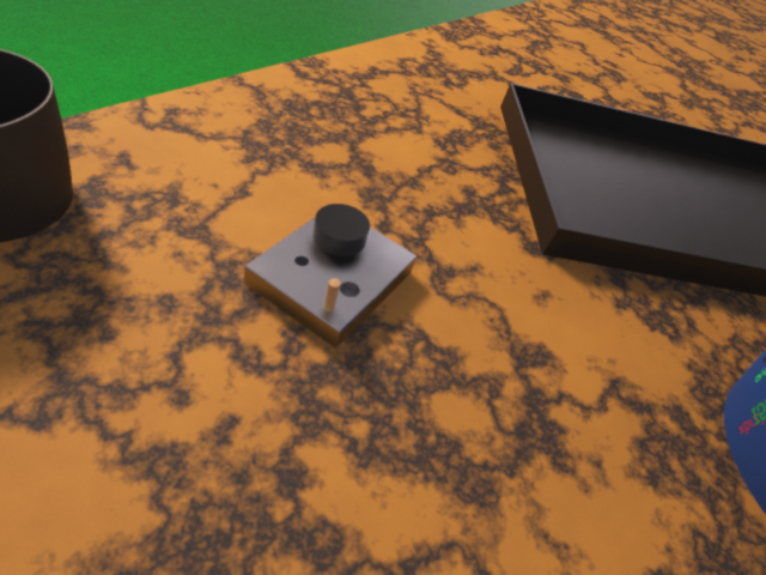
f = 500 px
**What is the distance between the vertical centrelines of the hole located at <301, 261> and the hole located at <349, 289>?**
0.032 meters

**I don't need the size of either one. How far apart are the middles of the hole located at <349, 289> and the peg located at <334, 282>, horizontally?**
0.018 meters

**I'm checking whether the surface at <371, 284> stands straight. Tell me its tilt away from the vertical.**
90°

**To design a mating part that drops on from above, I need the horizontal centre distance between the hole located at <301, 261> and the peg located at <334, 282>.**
0.035 meters

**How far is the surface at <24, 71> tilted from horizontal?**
90°

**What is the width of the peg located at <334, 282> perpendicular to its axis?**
0.006 meters

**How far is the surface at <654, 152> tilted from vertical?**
90°

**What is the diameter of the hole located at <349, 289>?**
0.011 meters

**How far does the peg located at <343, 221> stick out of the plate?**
0.012 meters

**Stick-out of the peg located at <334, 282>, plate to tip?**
0.019 meters

